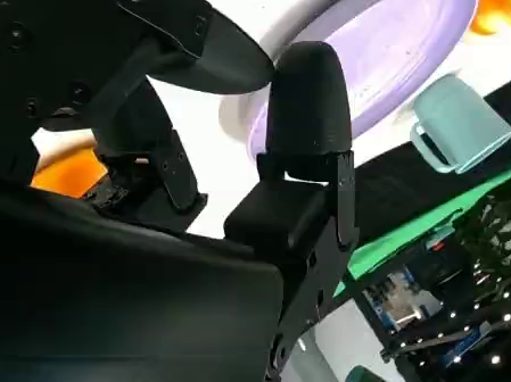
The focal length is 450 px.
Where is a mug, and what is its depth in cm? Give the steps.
Pixel: (461, 123)
Endpoints: (423, 158), (483, 98)
Span in the image = sqrt((483 - 423)^2 + (158 - 98)^2) = 85 px
Physical span ≈ 9.7 cm
Distance = focal length * physical span / span in the image = 450 * 9.7 / 85 = 51.4 cm
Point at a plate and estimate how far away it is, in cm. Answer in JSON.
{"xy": [394, 41], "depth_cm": 34.5}
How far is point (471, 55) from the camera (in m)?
0.501
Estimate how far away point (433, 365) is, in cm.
397.7
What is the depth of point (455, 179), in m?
1.031
